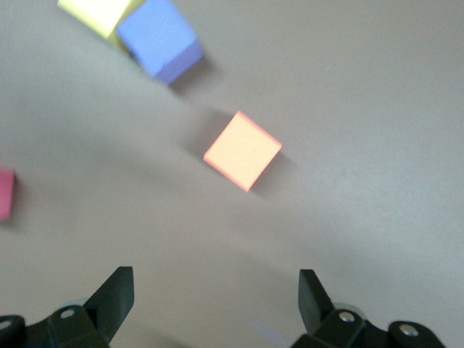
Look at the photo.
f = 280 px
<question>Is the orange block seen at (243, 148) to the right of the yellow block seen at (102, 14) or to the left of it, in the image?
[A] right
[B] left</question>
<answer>[A] right</answer>
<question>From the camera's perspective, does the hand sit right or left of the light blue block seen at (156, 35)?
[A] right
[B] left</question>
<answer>[A] right</answer>
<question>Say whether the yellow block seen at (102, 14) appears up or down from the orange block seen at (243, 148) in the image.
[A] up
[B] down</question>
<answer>[A] up</answer>
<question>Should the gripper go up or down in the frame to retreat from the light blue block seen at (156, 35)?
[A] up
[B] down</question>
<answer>[B] down</answer>
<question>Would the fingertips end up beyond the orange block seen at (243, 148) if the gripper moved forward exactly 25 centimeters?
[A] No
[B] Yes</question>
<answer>[B] Yes</answer>
